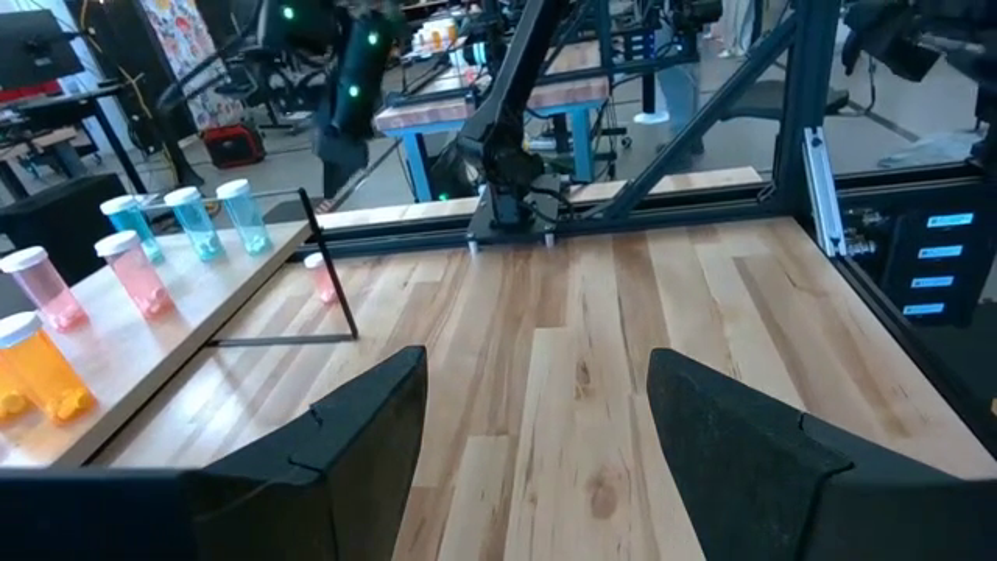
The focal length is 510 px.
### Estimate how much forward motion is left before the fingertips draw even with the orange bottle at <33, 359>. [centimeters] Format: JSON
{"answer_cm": 14.3}

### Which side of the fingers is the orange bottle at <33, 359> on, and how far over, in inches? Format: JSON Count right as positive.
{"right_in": -10.4}

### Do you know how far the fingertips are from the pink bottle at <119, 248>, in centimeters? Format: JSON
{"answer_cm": 37.9}

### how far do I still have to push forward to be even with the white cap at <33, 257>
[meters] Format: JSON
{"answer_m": 0.250}

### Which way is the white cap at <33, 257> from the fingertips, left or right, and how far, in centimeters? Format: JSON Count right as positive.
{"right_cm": -35.2}

